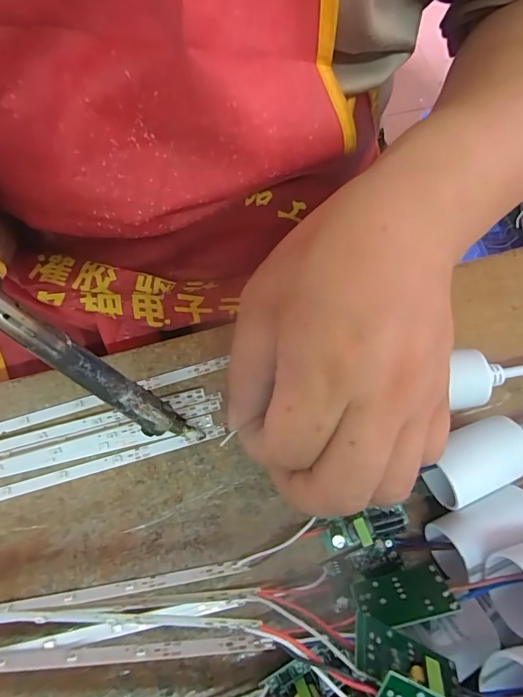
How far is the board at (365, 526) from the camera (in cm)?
18.4
